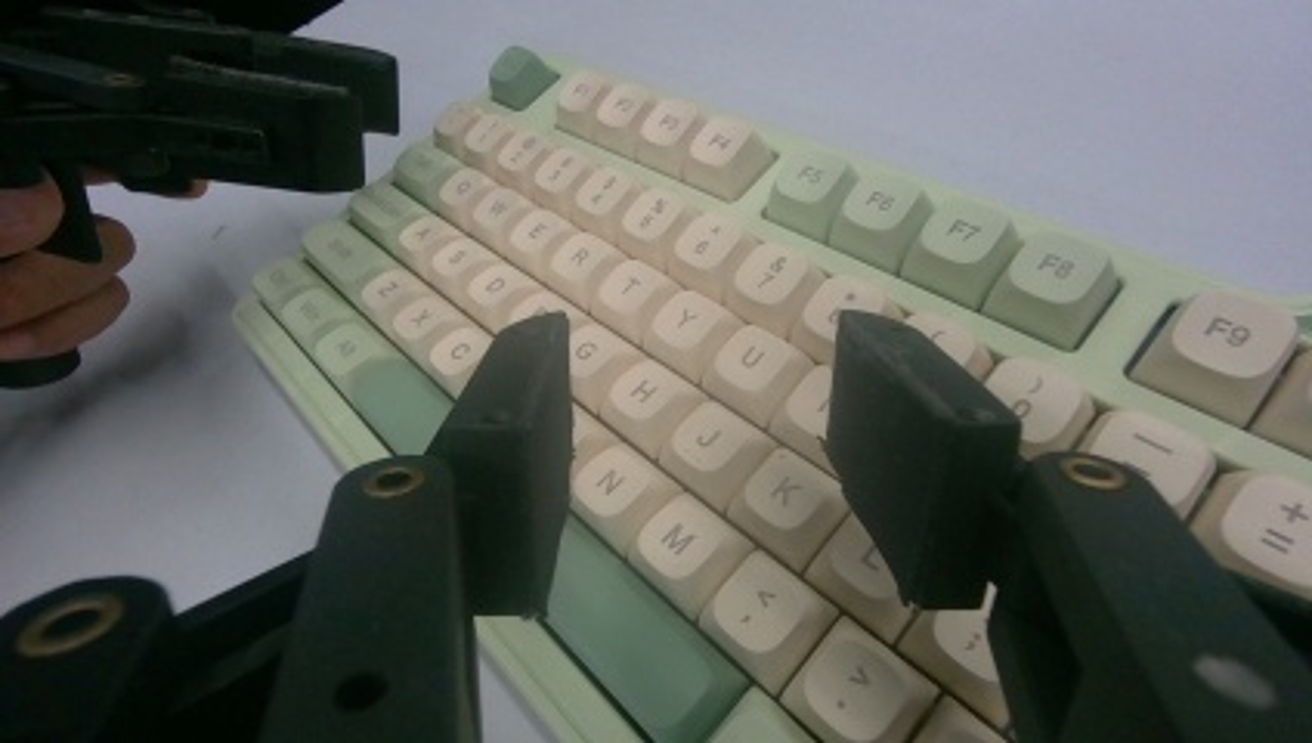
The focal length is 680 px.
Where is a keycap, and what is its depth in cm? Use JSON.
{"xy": [1214, 360], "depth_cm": 10.9}
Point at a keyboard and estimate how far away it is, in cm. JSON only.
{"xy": [617, 208], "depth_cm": 17.5}
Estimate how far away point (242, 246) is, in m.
0.27
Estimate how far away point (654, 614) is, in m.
0.12
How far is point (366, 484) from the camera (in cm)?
7.2
